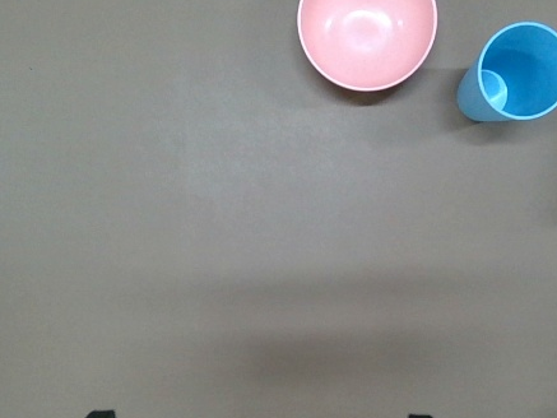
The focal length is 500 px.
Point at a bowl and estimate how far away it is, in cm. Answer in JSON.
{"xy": [367, 8], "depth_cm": 50.9}
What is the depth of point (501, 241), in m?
0.548
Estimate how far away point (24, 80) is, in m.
0.536
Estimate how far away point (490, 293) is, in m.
0.554
